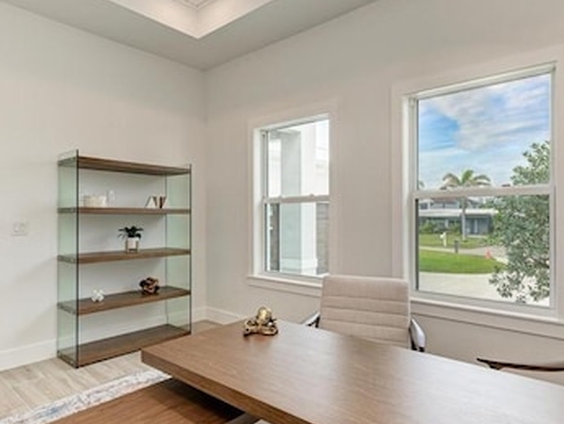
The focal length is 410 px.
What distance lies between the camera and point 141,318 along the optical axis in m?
4.20

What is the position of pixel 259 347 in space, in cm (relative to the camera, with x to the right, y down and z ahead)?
(-11, 60, 182)

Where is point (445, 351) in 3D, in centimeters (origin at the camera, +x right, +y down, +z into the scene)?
(112, 97, 305)

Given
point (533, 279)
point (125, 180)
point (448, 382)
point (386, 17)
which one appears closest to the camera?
point (448, 382)

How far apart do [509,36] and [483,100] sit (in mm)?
414

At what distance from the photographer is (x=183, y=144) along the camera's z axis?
180 inches

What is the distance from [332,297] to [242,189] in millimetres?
1960

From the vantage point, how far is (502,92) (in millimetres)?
2975

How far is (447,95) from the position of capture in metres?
3.19

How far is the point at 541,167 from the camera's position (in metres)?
2.81

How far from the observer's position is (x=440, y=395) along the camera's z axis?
1381 mm

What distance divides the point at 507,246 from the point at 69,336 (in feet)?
11.5

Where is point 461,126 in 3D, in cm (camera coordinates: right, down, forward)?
(125, -61, 313)

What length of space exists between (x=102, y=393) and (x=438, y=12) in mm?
3605

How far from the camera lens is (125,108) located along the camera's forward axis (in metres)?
4.03

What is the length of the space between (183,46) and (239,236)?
2026mm

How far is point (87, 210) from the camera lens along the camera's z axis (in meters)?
3.33

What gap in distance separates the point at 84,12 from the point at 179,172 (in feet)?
5.43

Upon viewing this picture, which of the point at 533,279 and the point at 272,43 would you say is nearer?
the point at 533,279

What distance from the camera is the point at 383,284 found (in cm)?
272

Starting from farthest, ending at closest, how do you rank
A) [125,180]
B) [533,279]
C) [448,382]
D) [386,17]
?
[125,180]
[386,17]
[533,279]
[448,382]

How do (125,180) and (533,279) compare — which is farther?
(125,180)

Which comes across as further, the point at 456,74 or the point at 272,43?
the point at 272,43
